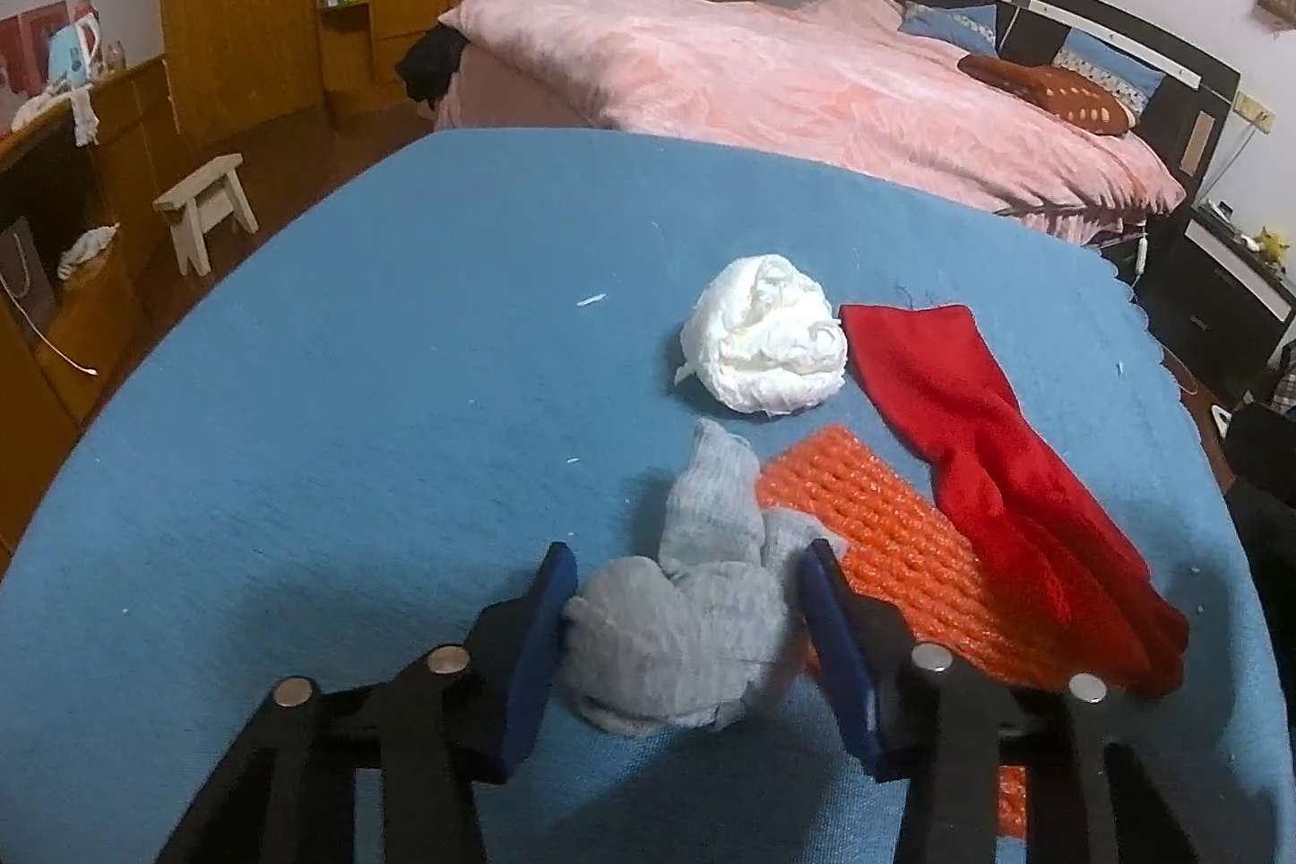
Which piece, right or left, would the red glove land in if the picture were sliced top to bottom at a point between the red glove and the white paper wad? Answer in JSON. -> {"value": "right"}
Scanning the photo from right to left, which object comes up first: the white paper wad or the red glove? Answer in JSON. -> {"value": "the red glove"}
